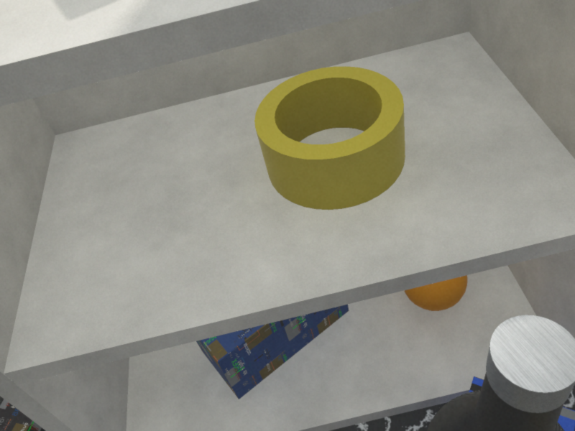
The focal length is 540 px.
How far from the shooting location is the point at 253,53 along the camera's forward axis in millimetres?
482

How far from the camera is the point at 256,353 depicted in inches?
18.91

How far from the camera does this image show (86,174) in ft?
1.511

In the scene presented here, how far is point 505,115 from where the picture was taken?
0.417m

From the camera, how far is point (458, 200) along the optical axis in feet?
1.209

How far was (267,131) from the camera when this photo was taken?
0.377m

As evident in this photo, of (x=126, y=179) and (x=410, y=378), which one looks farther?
(x=410, y=378)

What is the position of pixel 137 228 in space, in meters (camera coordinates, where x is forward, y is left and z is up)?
(0.406, 0.112, -0.009)

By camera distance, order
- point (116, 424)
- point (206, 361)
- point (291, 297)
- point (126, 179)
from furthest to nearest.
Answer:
point (206, 361), point (116, 424), point (126, 179), point (291, 297)

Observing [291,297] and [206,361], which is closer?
[291,297]

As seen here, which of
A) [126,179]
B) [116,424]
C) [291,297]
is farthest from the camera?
[116,424]

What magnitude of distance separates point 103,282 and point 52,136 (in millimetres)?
196

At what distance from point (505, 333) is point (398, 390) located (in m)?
0.308

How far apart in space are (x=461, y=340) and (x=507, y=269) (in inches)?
3.80

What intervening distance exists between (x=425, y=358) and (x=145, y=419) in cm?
26.7

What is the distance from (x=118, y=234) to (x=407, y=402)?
0.284 metres

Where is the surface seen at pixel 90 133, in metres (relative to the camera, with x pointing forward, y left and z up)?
(0.500, 0.182, 0.075)

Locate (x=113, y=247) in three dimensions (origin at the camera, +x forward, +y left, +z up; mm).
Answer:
(396, 127, -23)

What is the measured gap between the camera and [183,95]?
0.501 meters

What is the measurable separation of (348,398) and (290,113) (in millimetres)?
258

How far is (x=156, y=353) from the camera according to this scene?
555mm

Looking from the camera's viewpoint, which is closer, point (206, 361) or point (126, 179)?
point (126, 179)

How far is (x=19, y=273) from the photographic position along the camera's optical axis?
386 mm
